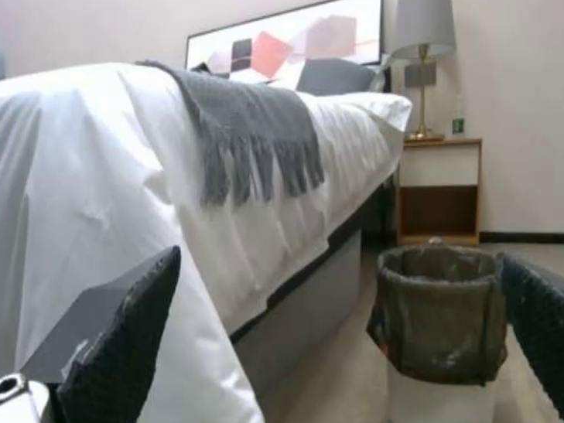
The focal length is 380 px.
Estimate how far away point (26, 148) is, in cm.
38.4
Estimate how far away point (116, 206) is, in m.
0.350
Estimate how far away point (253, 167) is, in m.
0.590
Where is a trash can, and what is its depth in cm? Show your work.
Location: (439, 325)
Edge pixels: (381, 350), (506, 350)
Apparent size = 506 - 381 = 125 px
True size ≈ 20.7 cm
Distance from the camera = focal length · true size / apparent size = 380 · 20.7 / 125 = 62.9 cm
